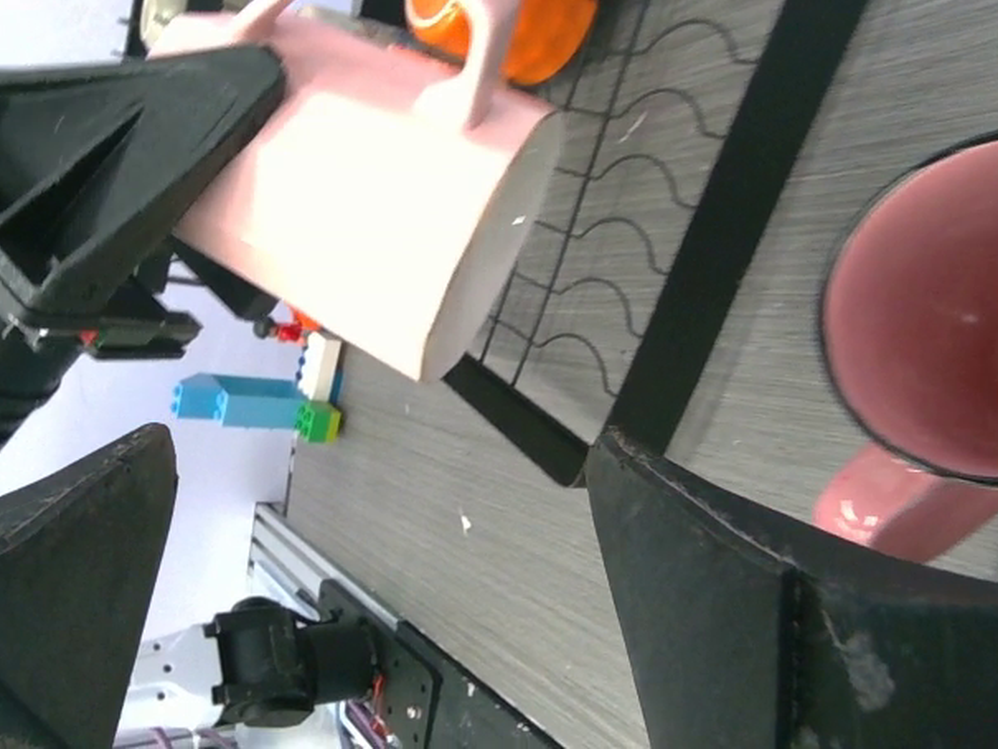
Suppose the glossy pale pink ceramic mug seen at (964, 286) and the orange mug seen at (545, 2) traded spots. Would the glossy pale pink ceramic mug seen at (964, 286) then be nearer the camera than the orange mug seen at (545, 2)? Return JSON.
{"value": "no"}
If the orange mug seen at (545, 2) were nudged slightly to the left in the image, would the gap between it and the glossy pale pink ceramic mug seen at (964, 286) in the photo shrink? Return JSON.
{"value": "no"}
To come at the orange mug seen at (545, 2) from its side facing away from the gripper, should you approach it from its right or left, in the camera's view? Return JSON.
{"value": "right"}
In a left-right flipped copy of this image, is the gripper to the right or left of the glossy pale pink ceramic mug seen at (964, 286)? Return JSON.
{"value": "right"}
